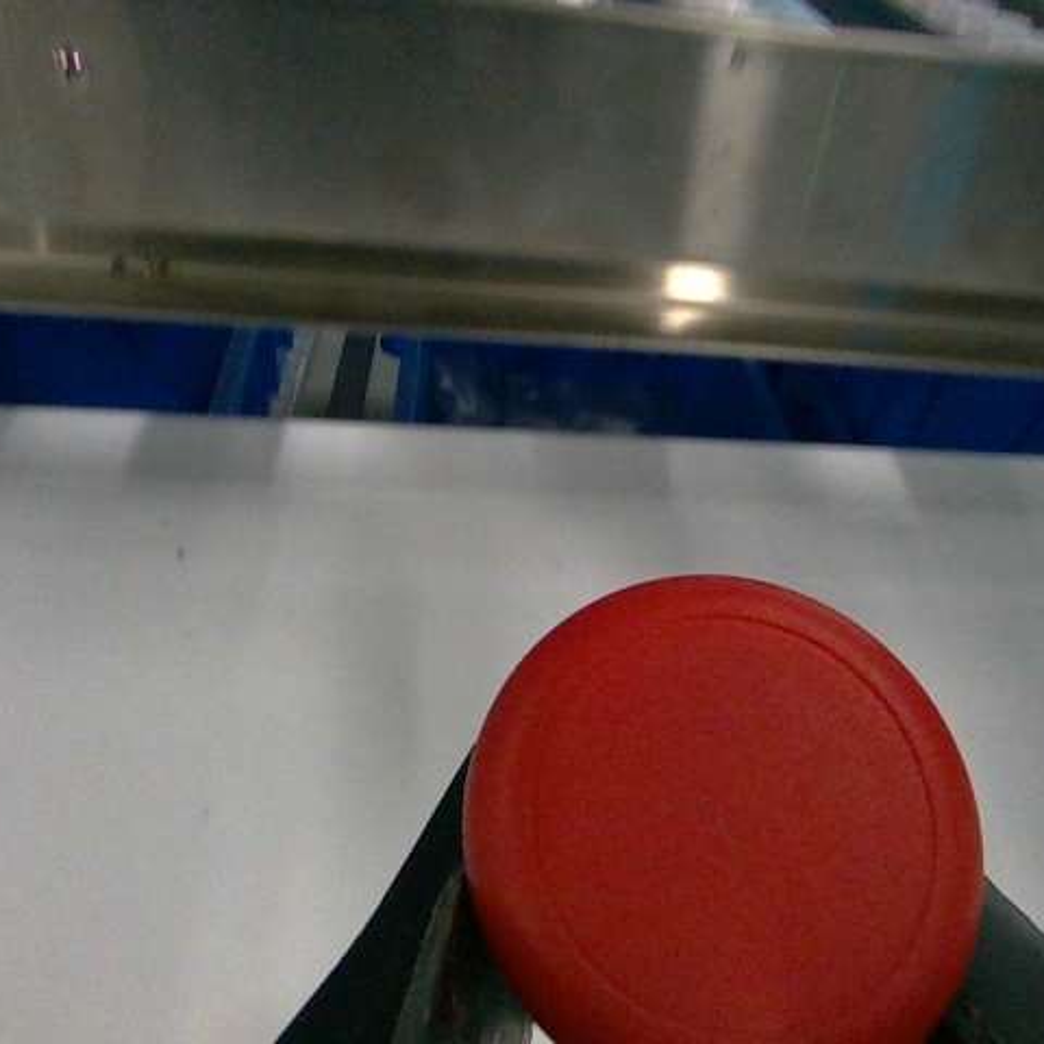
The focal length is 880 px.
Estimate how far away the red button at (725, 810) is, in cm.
6.5
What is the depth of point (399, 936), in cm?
6.3
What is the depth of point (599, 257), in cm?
26.4
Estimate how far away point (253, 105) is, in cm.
22.3
